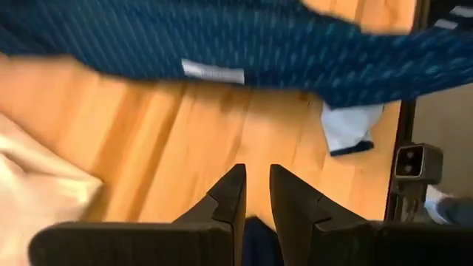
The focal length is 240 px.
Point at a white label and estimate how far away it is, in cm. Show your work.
Location: (202, 71)
Edge pixels: (183, 67), (244, 77)
Span in pixels = √((244 − 183)² + (77 − 67)²) = 62 px
Actual span ≈ 8.9 cm
Depth = focal length × actual span ÷ span in pixels = 240 × 8.9 ÷ 62 = 34.5 cm
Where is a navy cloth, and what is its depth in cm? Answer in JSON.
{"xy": [61, 23], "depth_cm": 34.4}
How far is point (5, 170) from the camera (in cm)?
27.4
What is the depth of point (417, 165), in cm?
29.2
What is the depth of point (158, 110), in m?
0.348
